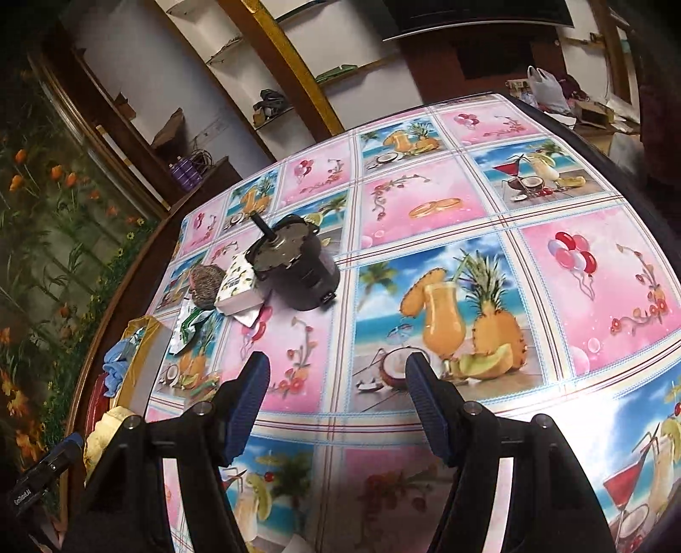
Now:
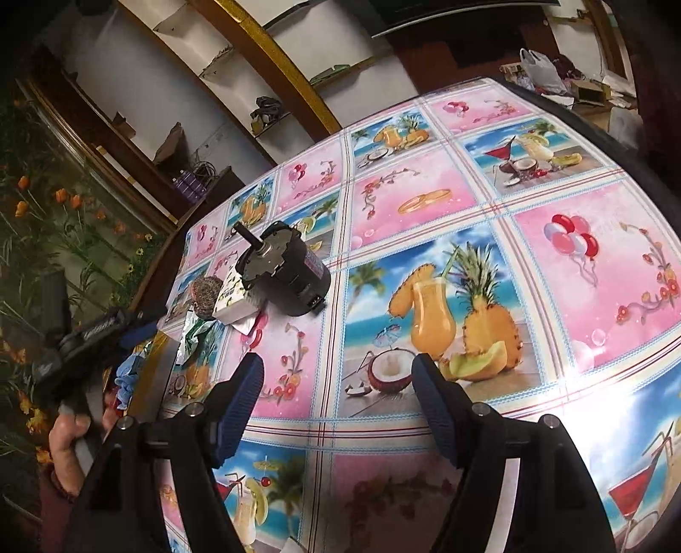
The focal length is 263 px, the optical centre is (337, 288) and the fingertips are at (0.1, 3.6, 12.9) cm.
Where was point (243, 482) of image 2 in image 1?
[244, 476]
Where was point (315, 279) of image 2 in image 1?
[326, 275]
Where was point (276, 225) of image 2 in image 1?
[290, 218]
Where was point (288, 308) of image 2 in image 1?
[296, 302]
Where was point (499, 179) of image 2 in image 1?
[507, 194]
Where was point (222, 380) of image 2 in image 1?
[228, 377]
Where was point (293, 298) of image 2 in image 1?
[304, 292]
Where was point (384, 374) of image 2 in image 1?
[395, 371]
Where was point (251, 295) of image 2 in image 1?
[258, 287]
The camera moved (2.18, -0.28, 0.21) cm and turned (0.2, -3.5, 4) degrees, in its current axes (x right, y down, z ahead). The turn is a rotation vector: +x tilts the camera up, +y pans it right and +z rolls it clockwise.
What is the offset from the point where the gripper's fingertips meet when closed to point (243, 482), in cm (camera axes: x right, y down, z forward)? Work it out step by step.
Same point in image 1: (244, 476)
Lens distortion: too large to triangulate
Depth by eye ≈ 15.4 cm
Right of the camera ≈ -7.3 cm
Down from the camera ≈ 15.2 cm
Offset = (right, down, depth) - fingertips = (-7.3, 15.2, 15.4) - (0.1, 3.6, 12.9) = (-7.4, 11.6, 2.5) cm
Between the fingers? no
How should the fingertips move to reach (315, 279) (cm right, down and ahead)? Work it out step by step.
Same point in image 1: (326, 275)
Lens distortion: small
With the camera's turn undone = (326, 275) rotated by (-0.2, 3.5, -4) degrees = (341, 276)
Parallax in x = 341 - 315 = 26 px
Pixels from centre = 341 - 337 = 4 px
Depth = (focal length × move right - pixels from centre × move ahead) / parallax = (263 × 2.18 - 4 × 0.21) / 26 = (573.34 - 0.84) / 26 = 572.5 / 26 = 22.0 cm
Right of the camera = (x - centre x) × depth / focal length = (315 - 337) × 22.0 / 263 = -1.8 cm
Down from the camera = (y - centre y) × depth / focal length = (279 - 288) × 22.0 / 263 = -0.8 cm
Offset = (right, down, depth) - fingertips = (-1.8, -0.8, 22.0) - (0.1, 3.6, 12.9) = (-1.9, -4.4, 9.1) cm
Between the fingers? no
